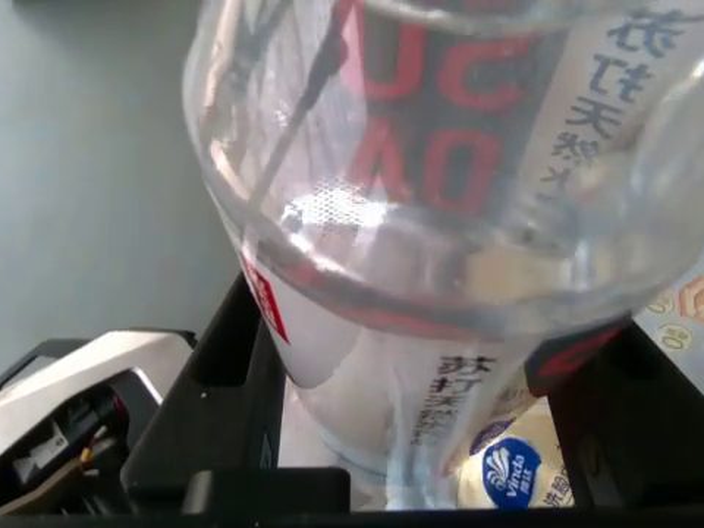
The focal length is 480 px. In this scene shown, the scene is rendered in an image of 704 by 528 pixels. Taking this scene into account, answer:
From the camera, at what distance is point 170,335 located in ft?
2.612

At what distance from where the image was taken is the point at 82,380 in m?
0.786

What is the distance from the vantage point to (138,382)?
78.1 centimetres

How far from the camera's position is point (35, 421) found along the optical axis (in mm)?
799

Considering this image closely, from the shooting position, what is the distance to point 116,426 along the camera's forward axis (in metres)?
0.789
